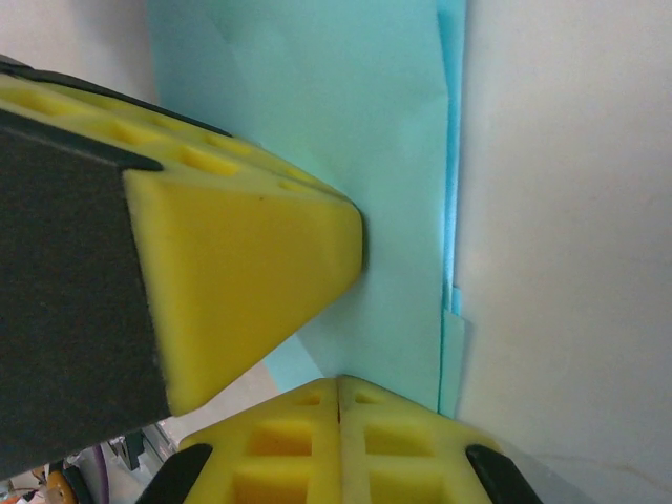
From the viewpoint of this photo, point x=230, y=93 is 9.5 centimetres away.
In camera coordinates, point x=359, y=399 has a depth of 8.2 centimetres.
The straight-line distance between point x=230, y=93 and point x=336, y=133 is 3.5 centimetres.
The 3D distance between point x=95, y=43 and point x=336, y=34 comes to 12.0 centimetres.
Given point x=95, y=43 and point x=427, y=213, the farther one from the lens is point x=95, y=43.
Along the camera's viewing axis, point x=336, y=133 is 7.4 centimetres out.
The distance separating point x=297, y=288 and point x=359, y=399 is roughly 3.1 centimetres.
